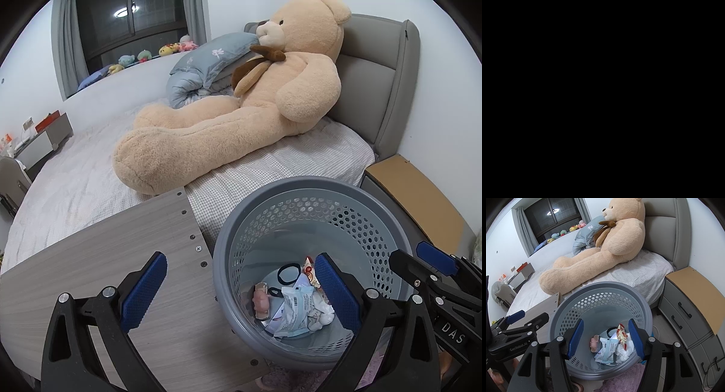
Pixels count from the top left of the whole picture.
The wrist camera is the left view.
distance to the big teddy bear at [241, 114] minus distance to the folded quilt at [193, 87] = -36.7 cm.
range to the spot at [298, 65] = 50.4 cm.
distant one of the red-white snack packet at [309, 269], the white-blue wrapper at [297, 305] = The red-white snack packet.
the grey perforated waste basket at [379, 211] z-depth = 22.4 cm.
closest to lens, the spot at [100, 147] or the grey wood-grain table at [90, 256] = The grey wood-grain table at [90, 256].
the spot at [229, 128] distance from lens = 47.6 cm.
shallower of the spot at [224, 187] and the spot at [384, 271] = The spot at [384, 271].
